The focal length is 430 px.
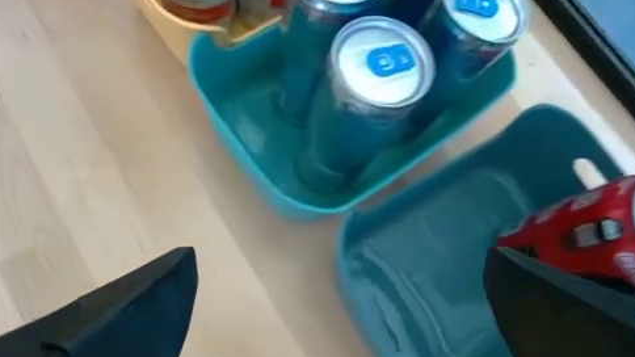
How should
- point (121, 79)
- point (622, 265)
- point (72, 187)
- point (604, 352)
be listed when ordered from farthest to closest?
point (121, 79) → point (72, 187) → point (622, 265) → point (604, 352)

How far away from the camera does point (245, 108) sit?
1.113 feet

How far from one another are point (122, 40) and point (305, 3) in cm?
19.1

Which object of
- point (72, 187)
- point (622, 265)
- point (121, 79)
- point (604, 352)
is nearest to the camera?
point (604, 352)

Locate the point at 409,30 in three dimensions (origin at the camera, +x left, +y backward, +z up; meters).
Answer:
(-0.047, -0.220, 0.074)

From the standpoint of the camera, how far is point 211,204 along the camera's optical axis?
0.307 meters

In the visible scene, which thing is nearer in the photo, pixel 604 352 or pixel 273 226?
pixel 604 352

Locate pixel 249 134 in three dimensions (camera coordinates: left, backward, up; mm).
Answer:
(53, -333, 34)

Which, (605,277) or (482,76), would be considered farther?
(482,76)

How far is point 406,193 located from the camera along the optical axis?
0.945ft

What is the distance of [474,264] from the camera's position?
1.077 ft

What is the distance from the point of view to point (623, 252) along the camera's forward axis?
0.232 meters

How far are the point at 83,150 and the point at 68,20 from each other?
0.377ft

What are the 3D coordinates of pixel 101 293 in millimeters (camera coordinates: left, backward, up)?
(39, -75, -21)

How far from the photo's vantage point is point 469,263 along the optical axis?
0.328m

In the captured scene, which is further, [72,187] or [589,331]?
[72,187]

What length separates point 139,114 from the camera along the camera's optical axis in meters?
0.321

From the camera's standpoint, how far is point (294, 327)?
0.945 feet

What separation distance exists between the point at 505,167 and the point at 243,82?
0.224 meters

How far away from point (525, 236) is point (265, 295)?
0.188m

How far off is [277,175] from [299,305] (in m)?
0.097

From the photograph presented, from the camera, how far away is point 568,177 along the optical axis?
12.68 inches

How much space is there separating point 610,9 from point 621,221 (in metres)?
1.955
